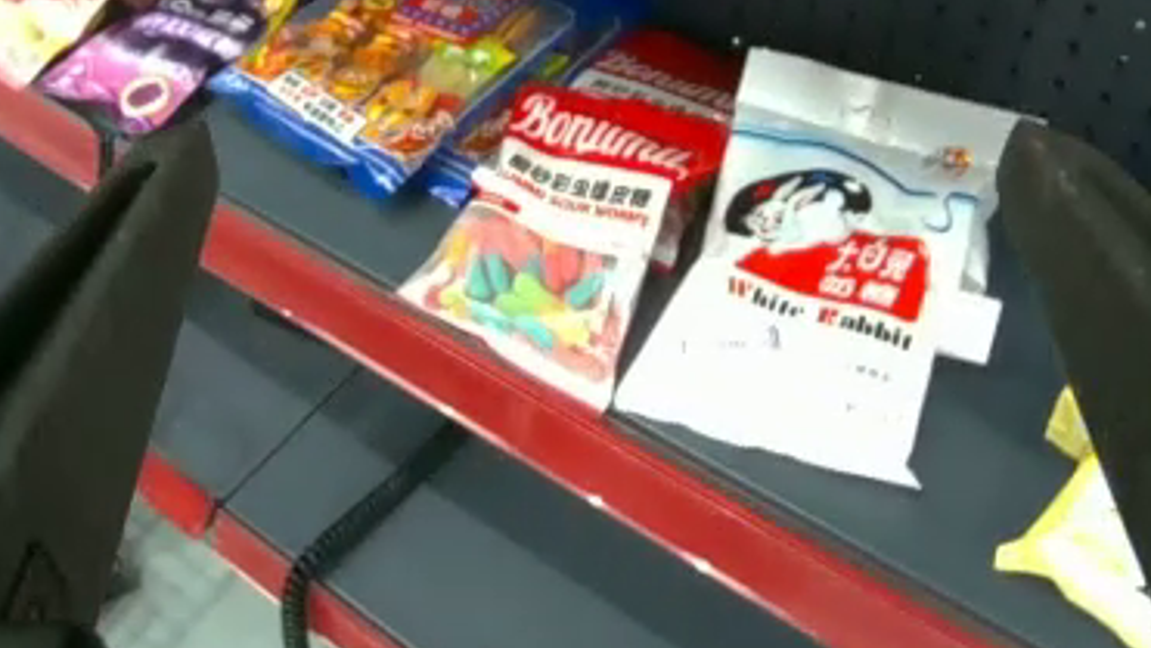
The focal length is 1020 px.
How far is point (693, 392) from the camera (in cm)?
48.6
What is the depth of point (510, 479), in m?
0.898
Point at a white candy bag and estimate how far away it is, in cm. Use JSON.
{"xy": [786, 361], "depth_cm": 47.8}
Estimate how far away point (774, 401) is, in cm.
47.4
